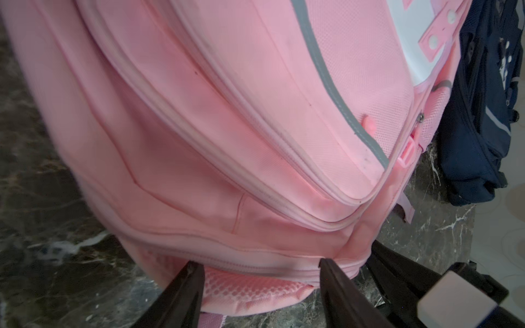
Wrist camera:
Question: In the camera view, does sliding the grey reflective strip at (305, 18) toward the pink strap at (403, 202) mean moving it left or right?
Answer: Right.

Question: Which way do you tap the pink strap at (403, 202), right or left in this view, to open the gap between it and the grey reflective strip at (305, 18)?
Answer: Right.

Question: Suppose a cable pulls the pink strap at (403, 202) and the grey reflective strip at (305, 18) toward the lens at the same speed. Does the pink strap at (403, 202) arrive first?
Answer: No.

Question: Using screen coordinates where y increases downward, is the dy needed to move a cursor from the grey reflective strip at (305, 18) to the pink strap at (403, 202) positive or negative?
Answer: Positive.

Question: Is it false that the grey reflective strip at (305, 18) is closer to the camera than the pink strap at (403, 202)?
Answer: No.

